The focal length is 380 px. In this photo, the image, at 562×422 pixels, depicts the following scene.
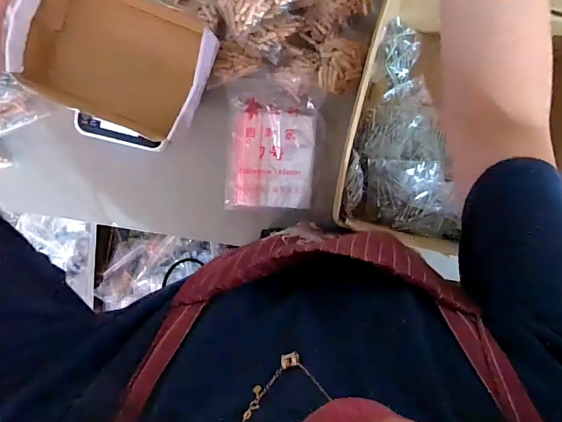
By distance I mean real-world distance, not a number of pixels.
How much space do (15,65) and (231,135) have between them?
0.304m

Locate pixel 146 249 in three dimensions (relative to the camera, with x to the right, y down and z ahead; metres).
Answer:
(-0.321, 0.092, 0.909)

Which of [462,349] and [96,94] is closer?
[462,349]

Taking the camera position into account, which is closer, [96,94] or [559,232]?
[559,232]

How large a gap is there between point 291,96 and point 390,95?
0.481 feet

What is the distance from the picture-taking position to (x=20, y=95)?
59.6 cm

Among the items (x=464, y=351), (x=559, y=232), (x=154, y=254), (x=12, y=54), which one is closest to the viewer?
(x=464, y=351)

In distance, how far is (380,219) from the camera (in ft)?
1.794

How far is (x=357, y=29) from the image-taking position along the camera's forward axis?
54.0 cm

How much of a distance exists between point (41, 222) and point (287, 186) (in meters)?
0.626

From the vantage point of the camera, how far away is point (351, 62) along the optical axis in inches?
20.96

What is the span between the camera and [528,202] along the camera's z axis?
272 millimetres

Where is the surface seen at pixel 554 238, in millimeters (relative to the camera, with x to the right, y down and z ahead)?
(184, 18, 255)

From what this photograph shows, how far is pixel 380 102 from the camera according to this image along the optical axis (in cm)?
56.0

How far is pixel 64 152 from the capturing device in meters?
0.629

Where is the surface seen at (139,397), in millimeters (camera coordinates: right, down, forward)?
(-82, 108, 219)

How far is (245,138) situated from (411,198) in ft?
0.847

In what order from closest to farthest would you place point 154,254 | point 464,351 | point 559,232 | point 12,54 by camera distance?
point 464,351 → point 559,232 → point 12,54 → point 154,254

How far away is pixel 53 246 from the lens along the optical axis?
86.1cm

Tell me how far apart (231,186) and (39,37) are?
34.1 centimetres

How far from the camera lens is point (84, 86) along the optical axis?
59.4 centimetres

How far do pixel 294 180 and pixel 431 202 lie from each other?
0.201 m

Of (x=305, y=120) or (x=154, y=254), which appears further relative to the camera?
(x=154, y=254)
